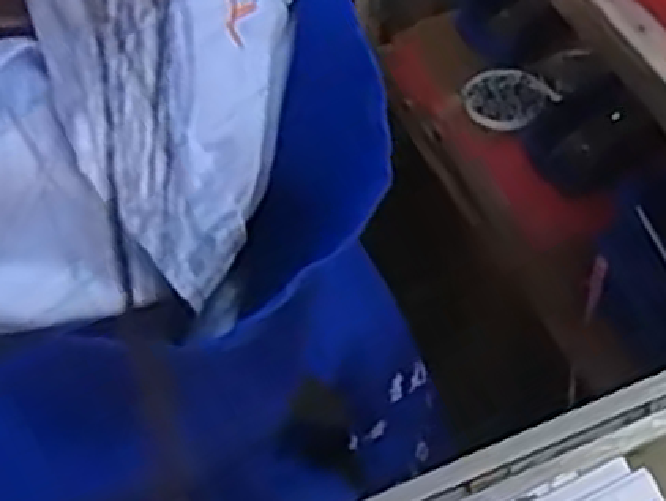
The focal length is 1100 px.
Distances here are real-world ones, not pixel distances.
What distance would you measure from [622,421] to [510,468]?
0.279 feet

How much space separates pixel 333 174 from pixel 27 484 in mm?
119

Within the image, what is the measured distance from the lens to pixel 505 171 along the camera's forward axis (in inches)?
50.57

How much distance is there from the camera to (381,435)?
2.382 feet

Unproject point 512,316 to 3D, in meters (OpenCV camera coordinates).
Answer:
(0.199, 0.074, 1.210)

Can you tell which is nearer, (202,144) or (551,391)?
(202,144)

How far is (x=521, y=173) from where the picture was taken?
1284mm

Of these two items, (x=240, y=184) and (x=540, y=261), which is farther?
(x=540, y=261)

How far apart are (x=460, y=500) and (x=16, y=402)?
16.49 inches

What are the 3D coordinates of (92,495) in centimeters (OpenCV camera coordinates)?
(-7.2, 7.4, 34.1)

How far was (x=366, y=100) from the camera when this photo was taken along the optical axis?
0.308 m

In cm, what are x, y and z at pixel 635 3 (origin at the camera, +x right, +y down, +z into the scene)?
(25.4, -20.7, 90.6)

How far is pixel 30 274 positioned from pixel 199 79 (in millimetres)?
60

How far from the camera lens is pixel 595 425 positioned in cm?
68.9

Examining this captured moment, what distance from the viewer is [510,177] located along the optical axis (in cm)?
128.3

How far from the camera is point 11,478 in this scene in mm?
301

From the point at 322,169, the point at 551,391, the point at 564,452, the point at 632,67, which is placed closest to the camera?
the point at 322,169

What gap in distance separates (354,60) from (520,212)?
0.993 m

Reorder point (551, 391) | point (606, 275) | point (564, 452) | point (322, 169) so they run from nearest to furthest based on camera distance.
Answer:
point (322, 169), point (564, 452), point (606, 275), point (551, 391)

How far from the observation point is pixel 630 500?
0.395m

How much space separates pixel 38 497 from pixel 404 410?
1.528ft

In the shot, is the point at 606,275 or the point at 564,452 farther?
the point at 606,275

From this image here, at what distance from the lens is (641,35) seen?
881 mm
